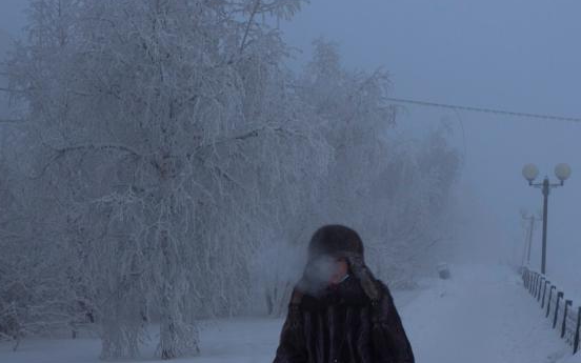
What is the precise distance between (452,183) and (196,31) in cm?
3479

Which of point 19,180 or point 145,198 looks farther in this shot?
point 19,180

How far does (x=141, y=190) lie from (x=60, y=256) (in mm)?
5481

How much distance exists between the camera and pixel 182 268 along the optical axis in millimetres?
12582

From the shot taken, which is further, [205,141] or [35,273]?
[35,273]

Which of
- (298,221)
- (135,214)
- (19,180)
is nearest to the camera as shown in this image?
(135,214)

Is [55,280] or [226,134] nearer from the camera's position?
[226,134]

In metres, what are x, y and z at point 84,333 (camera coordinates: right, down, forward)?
(-5.67, 4.20, 21.12)

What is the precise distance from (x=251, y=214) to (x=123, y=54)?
3.39m

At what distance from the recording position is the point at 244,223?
12879mm

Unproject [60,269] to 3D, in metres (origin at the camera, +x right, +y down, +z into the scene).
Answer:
(-5.43, 2.10, 18.17)

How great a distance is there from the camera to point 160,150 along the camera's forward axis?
1281cm

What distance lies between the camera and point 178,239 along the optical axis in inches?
494

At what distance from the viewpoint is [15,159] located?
18285 millimetres

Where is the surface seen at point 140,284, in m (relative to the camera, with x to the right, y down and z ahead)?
(-2.45, 1.69, 12.47)

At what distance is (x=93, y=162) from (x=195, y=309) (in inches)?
121

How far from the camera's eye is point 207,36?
42.3 feet

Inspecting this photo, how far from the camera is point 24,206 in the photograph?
17.6 metres

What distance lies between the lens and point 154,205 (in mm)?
12489

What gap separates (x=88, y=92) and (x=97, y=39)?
890 mm

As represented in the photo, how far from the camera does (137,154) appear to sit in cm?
1279

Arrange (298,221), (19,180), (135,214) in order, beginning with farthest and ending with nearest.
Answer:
1. (298,221)
2. (19,180)
3. (135,214)

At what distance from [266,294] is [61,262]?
8922mm
